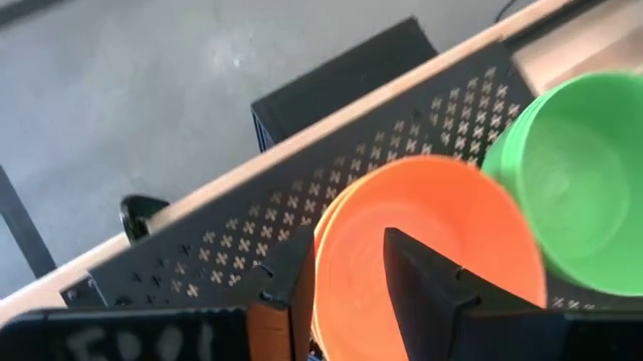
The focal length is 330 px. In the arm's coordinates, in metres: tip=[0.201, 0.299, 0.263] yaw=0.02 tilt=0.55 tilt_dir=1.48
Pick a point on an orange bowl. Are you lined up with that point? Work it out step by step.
Orange bowl: pixel (427, 196)
Where the gripper would land: (338, 243)
Offset right in the image ≈ 0.050 m
Offset up in the image ≈ 0.025 m
Image right, in the arm's axes = (cos(yaw), sin(yaw)) = (cos(0.02), sin(0.02)) = (1.000, 0.020)
Image up, in the arm's axes = (-sin(yaw), cos(yaw)) = (-0.020, 1.000)
Move = offset right · image right + offset up · image up = 0.050 · (1.000, 0.020) + 0.025 · (-0.020, 1.000) = (0.050, 0.026) m
New position = tip + move = (0.201, 0.299) + (0.050, 0.026) = (0.251, 0.325) m
Length of the move = √(0.050² + 0.026²) = 0.056 m
Lined up (within 0.02 m)? 0.056 ≥ 0.02, so no
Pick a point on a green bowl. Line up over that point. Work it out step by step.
Green bowl: pixel (564, 159)
Where the gripper would land: (338, 243)
Offset right in the image ≈ 0.159 m
Offset up in the image ≈ 0.056 m
Image right, in the arm's axes = (cos(yaw), sin(yaw)) = (cos(0.02), sin(0.02)) = (1.000, 0.020)
Image up, in the arm's axes = (-sin(yaw), cos(yaw)) = (-0.020, 1.000)
Move = offset right · image right + offset up · image up = 0.159 · (1.000, 0.020) + 0.056 · (-0.020, 1.000) = (0.158, 0.059) m
New position = tip + move = (0.201, 0.299) + (0.158, 0.059) = (0.359, 0.358) m
Length of the move = √(0.158² + 0.059²) = 0.169 m
Lined up already (within 0.02 m)? 0.169 ≥ 0.02, so no
